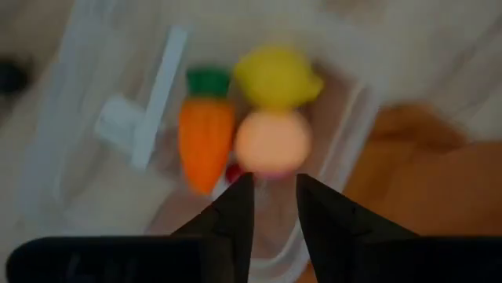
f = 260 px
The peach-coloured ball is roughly 54 mm across.
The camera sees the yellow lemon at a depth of 167 mm.
